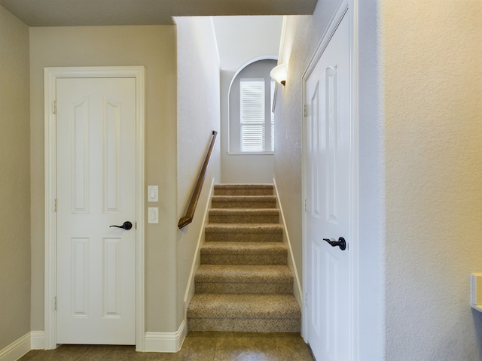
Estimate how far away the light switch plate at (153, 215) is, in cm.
176.9
